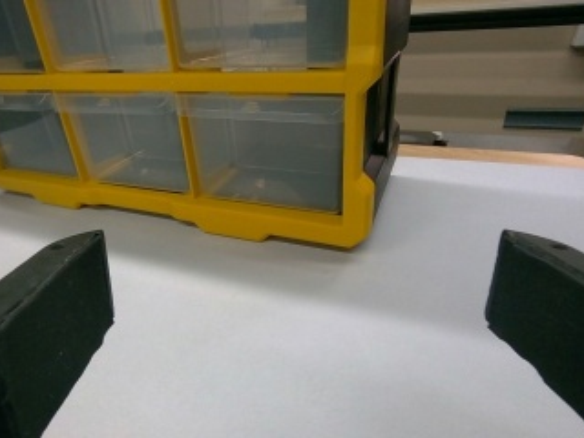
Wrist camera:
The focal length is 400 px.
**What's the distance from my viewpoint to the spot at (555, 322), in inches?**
3.2 inches

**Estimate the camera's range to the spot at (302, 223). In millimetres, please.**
272 millimetres

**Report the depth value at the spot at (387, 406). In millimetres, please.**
174 millimetres

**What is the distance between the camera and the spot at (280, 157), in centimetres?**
27.2 centimetres

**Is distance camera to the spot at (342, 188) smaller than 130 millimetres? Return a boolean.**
false

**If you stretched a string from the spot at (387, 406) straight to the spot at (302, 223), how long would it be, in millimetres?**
130 millimetres

